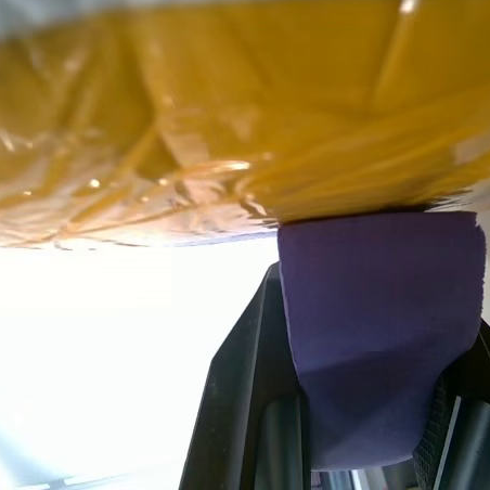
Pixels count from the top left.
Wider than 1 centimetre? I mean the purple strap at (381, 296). Yes
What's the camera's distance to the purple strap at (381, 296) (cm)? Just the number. 6.1
